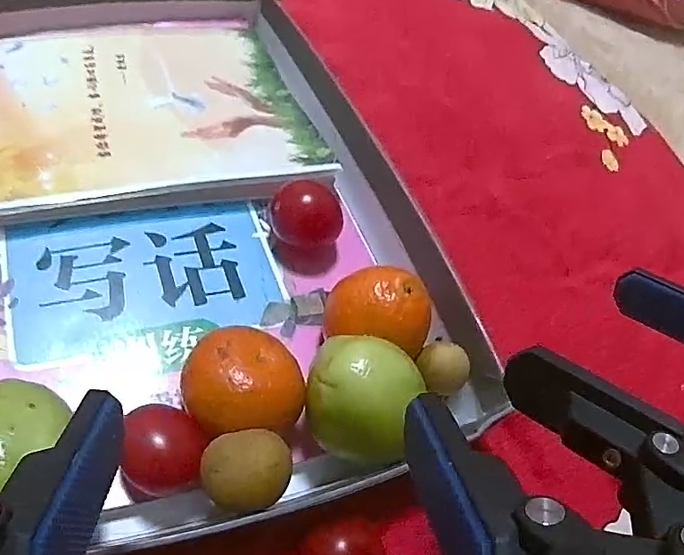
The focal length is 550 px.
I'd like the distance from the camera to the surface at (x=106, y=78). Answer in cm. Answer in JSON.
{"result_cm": 26.2}
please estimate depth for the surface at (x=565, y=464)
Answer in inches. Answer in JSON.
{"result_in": 8.8}
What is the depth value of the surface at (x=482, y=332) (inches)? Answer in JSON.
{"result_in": 8.4}
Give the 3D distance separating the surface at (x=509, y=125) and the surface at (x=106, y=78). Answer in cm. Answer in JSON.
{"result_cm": 26.0}
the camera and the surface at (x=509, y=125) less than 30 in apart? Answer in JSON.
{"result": true}
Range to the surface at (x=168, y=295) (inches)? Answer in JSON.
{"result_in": 8.3}
